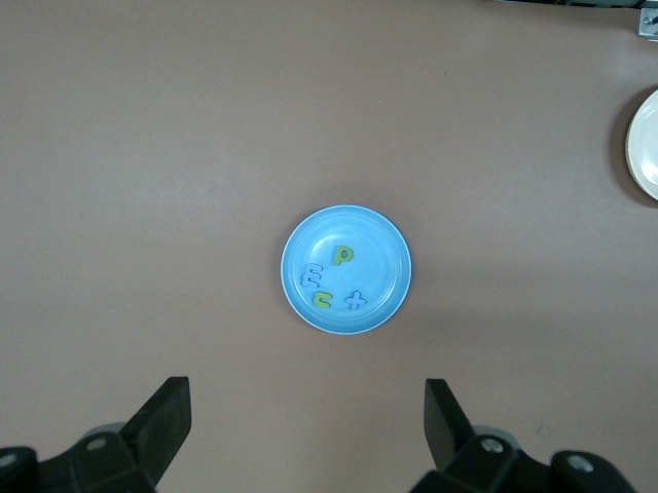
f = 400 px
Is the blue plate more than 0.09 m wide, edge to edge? yes
